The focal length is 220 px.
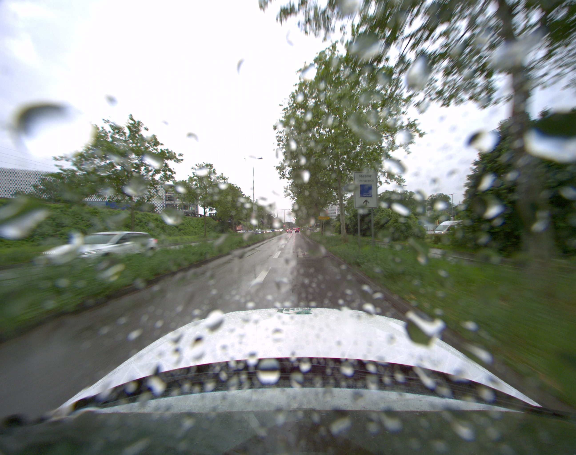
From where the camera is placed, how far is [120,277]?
16.2 feet

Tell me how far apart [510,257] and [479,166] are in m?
4.52

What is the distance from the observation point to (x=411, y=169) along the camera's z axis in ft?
30.7

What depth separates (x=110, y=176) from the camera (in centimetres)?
1635

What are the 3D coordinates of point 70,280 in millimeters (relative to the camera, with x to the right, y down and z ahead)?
(-4828, 1160, 4691)

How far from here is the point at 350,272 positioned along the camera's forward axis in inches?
294

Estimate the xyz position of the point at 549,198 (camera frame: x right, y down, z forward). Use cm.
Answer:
(1063, -111, 890)

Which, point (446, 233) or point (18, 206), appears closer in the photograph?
point (446, 233)

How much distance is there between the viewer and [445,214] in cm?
3417

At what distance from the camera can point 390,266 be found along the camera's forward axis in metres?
5.56

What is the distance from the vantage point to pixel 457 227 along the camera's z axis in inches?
518

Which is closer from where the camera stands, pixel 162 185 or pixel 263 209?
pixel 162 185

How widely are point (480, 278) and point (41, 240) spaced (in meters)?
35.2

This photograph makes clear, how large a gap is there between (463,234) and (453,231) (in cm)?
78

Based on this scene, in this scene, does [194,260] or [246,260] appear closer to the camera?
[194,260]

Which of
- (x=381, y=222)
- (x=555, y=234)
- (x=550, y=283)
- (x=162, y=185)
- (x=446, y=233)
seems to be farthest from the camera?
(x=381, y=222)

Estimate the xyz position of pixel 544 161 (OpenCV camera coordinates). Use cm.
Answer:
(1004, -255, 858)

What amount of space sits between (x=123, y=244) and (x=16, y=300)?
624cm

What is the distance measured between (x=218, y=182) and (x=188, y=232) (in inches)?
1008

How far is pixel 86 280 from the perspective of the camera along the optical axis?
458 cm

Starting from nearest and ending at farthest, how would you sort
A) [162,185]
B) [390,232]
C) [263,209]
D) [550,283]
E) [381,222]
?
[550,283], [162,185], [390,232], [381,222], [263,209]

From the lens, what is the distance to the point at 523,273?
11.7 feet

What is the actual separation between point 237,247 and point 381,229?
18.1 meters
